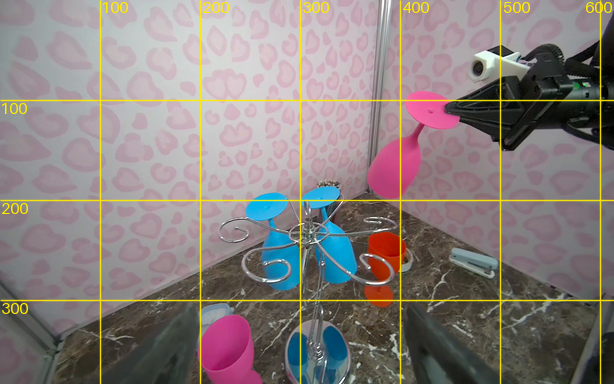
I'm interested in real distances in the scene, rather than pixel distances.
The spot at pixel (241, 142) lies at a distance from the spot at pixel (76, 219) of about 0.442 meters.
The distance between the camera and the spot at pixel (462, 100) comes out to 0.303 meters.
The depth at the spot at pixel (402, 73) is 0.801 meters.
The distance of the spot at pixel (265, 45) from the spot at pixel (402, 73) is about 0.515 meters.
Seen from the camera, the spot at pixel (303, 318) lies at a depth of 0.541 meters.
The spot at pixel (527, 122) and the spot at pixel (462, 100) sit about 0.076 meters from each other.
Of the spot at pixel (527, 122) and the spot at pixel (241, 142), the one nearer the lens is the spot at pixel (527, 122).
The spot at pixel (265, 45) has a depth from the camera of 0.624 meters.
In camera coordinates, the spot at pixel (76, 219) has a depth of 0.520 meters.
